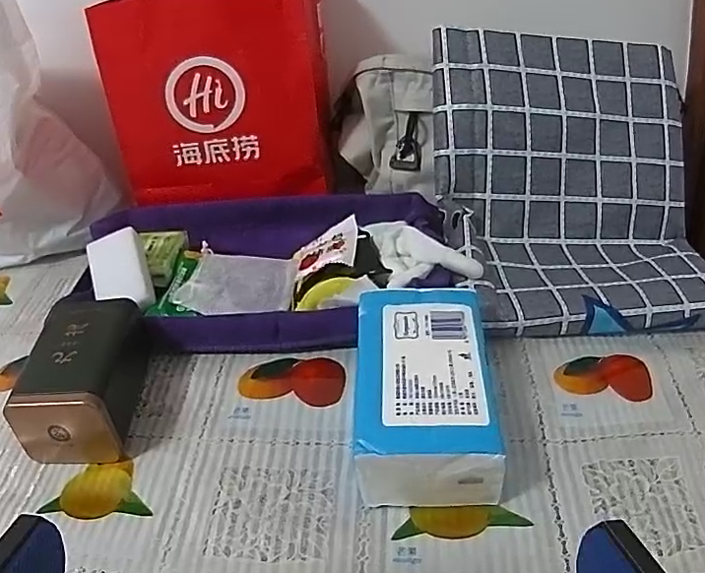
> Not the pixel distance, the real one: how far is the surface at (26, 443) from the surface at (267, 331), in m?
0.210 m
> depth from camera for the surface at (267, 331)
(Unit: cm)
48.1 cm
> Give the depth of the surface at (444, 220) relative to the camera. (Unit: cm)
57.5 cm
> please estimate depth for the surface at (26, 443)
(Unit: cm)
39.1 cm
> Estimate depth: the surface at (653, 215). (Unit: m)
0.574 m
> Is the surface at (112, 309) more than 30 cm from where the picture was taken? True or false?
True
